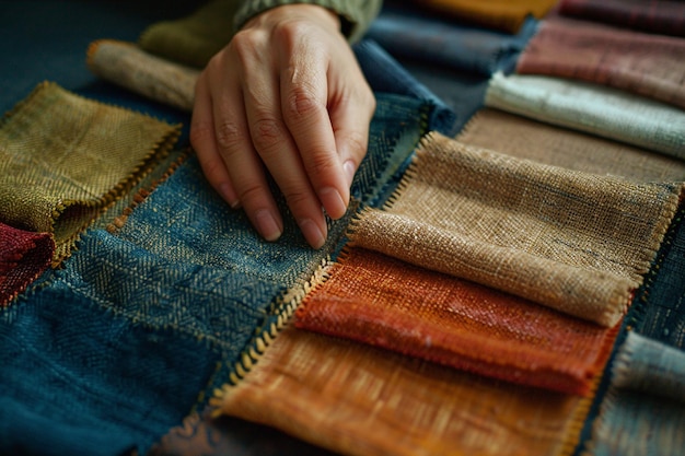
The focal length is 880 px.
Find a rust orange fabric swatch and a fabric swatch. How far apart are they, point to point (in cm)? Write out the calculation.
Rust orange fabric swatch: at (455, 323), depth: about 37.8 cm
Fabric swatch: at (524, 229), depth: about 41.3 cm
Difference across the image: about 5.5 cm
Depth difference = 41.3 - 37.8 = 3.5 cm
Straight-line distance = sqrt(difference across the image^2 + depth difference^2) = sqrt(5.5^2 + 3.5^2) = 6.5 cm
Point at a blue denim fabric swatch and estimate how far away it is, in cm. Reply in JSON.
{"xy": [449, 41], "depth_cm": 57.3}
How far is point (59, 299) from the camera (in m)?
0.39
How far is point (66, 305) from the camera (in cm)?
39.1
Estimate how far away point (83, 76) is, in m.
0.55
